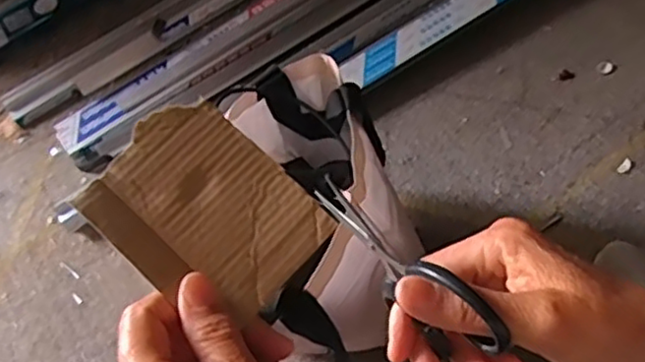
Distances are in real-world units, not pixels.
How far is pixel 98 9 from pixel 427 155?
2.354ft

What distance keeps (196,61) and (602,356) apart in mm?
977

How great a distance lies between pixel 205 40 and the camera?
1.172m

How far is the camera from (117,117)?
110.5 cm

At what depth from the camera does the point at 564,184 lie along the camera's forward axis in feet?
3.189

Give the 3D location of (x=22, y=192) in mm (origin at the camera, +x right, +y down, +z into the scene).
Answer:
(-483, 18, 1078)

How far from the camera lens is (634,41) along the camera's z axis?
1120 mm

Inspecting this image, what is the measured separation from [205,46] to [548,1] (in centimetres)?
59.5

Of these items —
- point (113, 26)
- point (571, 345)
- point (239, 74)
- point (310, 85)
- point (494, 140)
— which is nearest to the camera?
point (571, 345)

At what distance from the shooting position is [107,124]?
1104 millimetres

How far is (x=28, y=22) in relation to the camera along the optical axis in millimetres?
1244

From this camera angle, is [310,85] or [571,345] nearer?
[571,345]

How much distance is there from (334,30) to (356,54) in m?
0.055

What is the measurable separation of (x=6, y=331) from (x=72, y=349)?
10.4 centimetres

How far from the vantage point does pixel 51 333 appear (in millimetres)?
937

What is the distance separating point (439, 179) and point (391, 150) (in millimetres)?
91

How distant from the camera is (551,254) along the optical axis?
0.305 metres

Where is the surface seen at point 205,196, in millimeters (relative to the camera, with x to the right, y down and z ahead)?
(-57, 7, 323)

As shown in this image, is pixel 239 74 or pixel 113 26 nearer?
pixel 239 74

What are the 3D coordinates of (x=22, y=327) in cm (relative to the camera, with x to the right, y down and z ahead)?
(-42.4, 20.6, 94.5)

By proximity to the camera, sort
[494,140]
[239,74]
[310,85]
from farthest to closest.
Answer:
[239,74] → [494,140] → [310,85]

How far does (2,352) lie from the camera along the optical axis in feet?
3.046

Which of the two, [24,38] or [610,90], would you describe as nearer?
[610,90]
